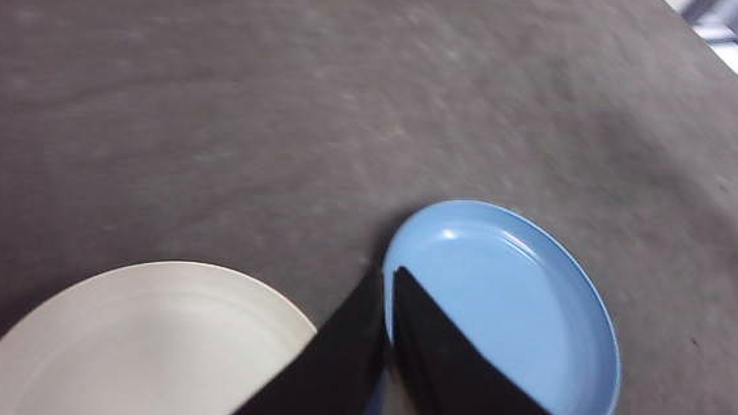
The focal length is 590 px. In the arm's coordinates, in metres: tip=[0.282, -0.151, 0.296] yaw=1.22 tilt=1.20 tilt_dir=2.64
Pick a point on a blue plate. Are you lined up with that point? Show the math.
Blue plate: at (510, 306)
Spot straight below the gripper: below the picture
Error right in the picture ≈ 0.201 m
Error up in the picture ≈ 0.187 m
Picture right, in the arm's axes = (cos(yaw), sin(yaw)) = (cos(1.22), sin(1.22)) = (0.344, 0.939)
Picture up, in the arm's axes = (-sin(yaw), cos(yaw)) = (-0.939, 0.344)
Move = error right * picture right + error up * picture up = 0.201 * (0.344, 0.939) + 0.187 * (-0.939, 0.344) = (-0.106, 0.253) m
Goal = tip + move = (0.282, -0.151) + (-0.106, 0.253) = (0.176, 0.102) m
Distance to move = sqrt((-0.106)^2 + 0.253^2) = 0.274 m
Lined up (within 0.02 m)? 0.274 >= 0.02, so no
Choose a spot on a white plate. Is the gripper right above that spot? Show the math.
White plate: at (131, 359)
Spot straight below the gripper: below the picture
Error right in the picture ≈ -0.064 m
Error up in the picture ≈ 0.100 m
Picture right, in the arm's axes = (cos(yaw), sin(yaw)) = (cos(1.22), sin(1.22)) = (0.344, 0.939)
Picture up, in the arm's axes = (-sin(yaw), cos(yaw)) = (-0.939, 0.344)
Move = error right * picture right + error up * picture up = -0.064 * (0.344, 0.939) + 0.100 * (-0.939, 0.344) = (-0.116, -0.026) m
Goal = tip + move = (0.282, -0.151) + (-0.116, -0.026) = (0.166, -0.177) m
Distance to move = sqrt((-0.116)^2 + (-0.026)^2) = 0.119 m
Lined up (within 0.02 m)? 0.119 >= 0.02, so no
